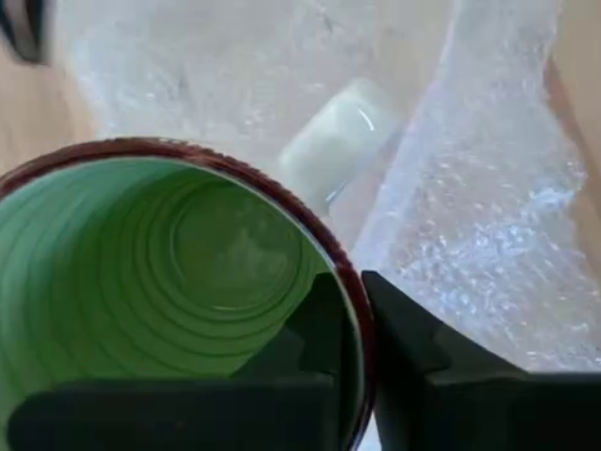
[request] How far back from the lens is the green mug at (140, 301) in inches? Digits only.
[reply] 5.0
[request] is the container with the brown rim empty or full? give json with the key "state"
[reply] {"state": "empty"}
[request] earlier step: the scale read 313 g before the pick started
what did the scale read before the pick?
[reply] 313 g
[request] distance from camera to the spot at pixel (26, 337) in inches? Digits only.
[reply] 4.1
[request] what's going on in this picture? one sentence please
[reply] a black gripper is holding the brown rim of a cup-like container with a green ridged inside, above a light wooden surface with bubble wrap and a small white object on it.
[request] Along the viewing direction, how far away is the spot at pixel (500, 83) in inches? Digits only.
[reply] 9.9
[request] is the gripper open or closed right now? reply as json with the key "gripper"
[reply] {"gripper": "closed"}
